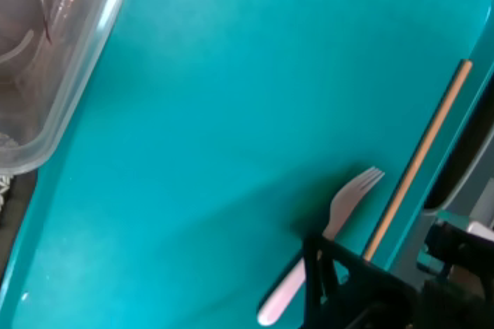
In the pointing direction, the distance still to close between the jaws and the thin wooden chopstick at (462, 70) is 27.8 cm.
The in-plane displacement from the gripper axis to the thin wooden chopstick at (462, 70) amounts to 21.0 cm right and 4.2 cm down.
